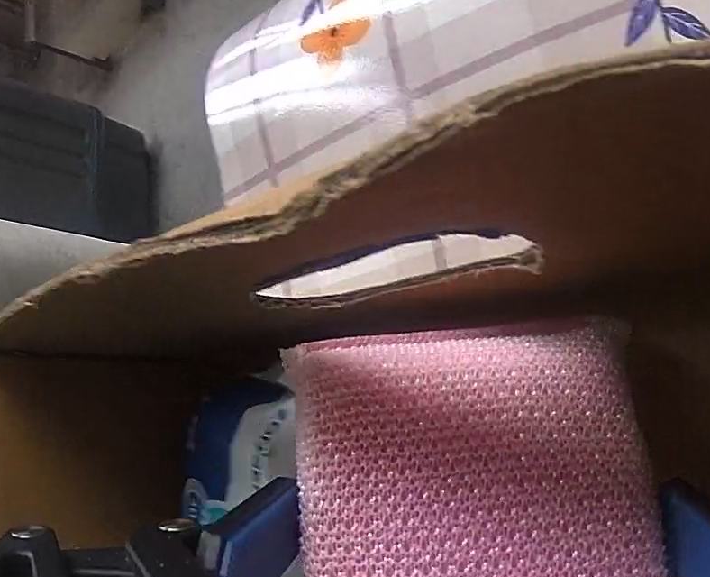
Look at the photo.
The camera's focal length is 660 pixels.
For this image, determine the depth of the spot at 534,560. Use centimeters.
Around 11.1 centimeters
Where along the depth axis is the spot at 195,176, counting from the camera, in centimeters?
Around 105.4 centimeters
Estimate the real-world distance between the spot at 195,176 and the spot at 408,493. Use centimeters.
Around 99.4 centimeters
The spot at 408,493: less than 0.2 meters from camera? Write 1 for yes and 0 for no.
1
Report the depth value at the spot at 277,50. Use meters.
Around 0.299 meters
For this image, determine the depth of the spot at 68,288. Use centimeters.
Around 15.9 centimeters
